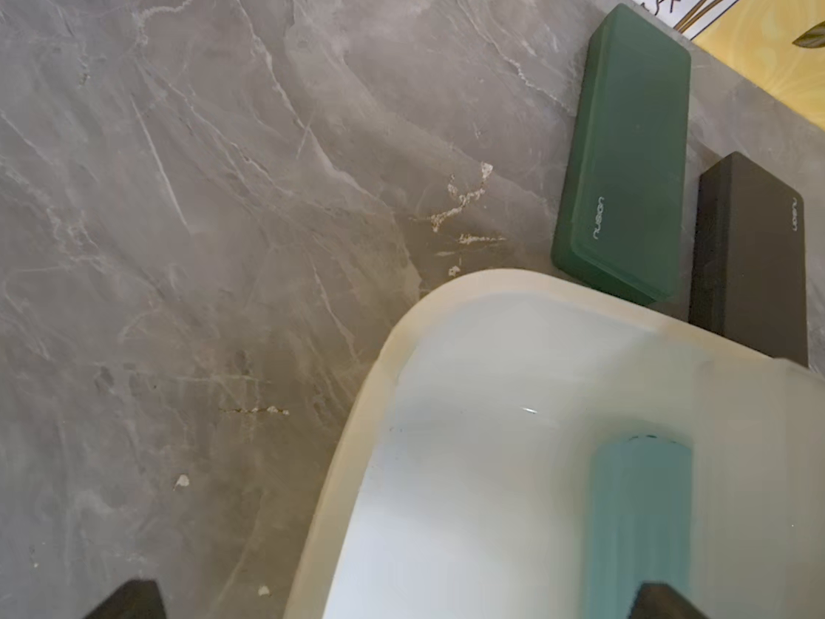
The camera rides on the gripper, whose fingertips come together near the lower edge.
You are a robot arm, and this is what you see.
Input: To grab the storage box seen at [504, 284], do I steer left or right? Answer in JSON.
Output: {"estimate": "right"}
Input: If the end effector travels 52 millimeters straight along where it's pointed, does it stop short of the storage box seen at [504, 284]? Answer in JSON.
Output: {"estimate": true}
